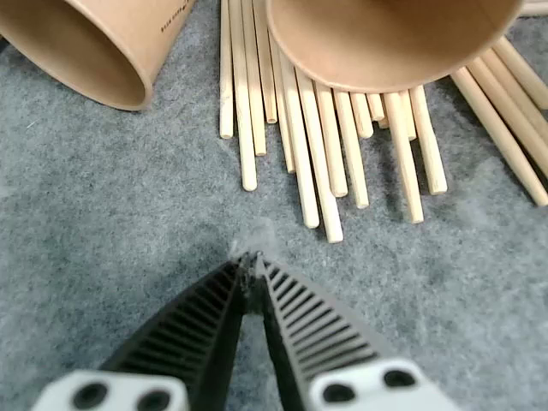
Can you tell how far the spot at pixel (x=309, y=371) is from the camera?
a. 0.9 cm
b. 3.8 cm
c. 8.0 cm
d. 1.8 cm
c.
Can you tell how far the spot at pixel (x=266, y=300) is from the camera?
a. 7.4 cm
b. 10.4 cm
b.
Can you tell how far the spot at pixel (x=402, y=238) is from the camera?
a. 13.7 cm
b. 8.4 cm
a.
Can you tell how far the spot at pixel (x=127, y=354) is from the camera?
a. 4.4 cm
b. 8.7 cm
b.
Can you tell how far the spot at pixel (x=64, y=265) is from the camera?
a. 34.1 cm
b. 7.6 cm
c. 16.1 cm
c.
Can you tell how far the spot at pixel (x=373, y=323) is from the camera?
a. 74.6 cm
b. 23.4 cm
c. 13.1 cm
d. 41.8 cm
c.
